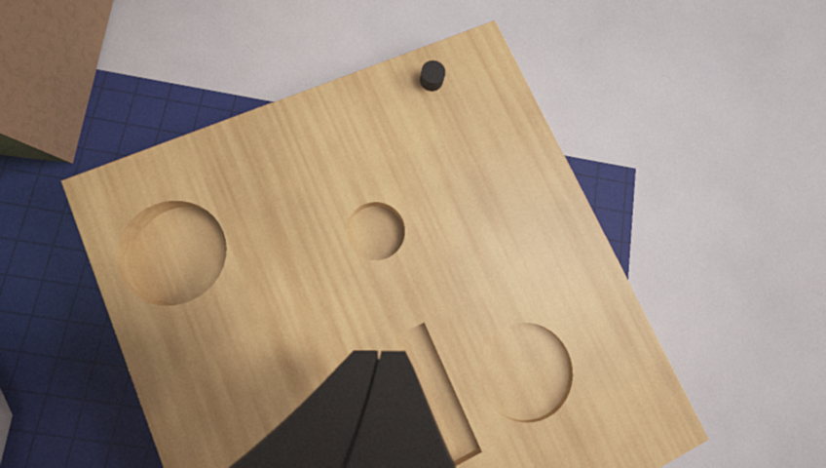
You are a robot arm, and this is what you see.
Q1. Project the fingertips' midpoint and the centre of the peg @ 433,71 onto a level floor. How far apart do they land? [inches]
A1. 4.3in

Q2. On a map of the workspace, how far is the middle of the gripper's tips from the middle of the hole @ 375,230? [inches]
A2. 1.7in

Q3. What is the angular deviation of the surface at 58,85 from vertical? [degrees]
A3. 0 degrees

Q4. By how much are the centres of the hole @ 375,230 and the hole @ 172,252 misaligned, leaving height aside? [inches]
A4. 3.0in

